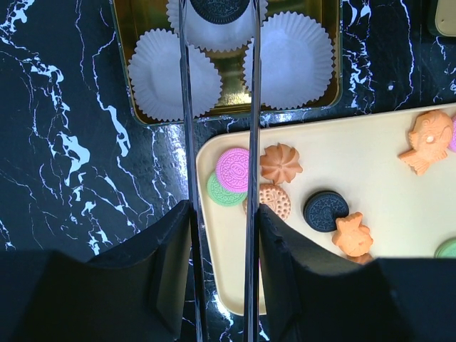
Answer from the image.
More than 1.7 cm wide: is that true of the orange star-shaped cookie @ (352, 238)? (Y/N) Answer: Y
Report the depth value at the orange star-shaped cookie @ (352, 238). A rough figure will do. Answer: ~29 cm
